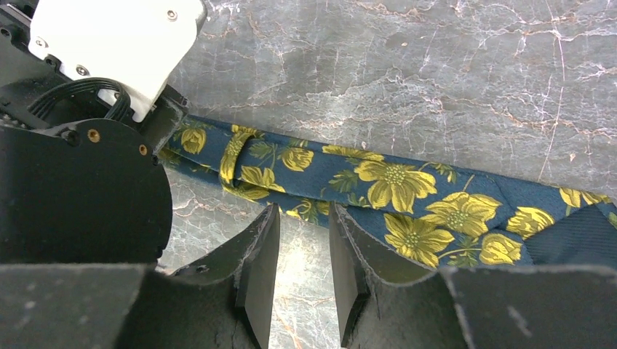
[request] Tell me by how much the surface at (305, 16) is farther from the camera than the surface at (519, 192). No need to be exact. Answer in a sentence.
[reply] The depth of the surface at (305, 16) minus the depth of the surface at (519, 192) comes out to 67mm.
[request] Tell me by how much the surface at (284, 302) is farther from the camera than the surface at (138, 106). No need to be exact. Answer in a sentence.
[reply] The depth of the surface at (284, 302) minus the depth of the surface at (138, 106) comes out to 80mm.
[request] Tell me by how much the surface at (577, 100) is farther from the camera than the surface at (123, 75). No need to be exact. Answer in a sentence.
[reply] The depth of the surface at (577, 100) minus the depth of the surface at (123, 75) comes out to 32mm.
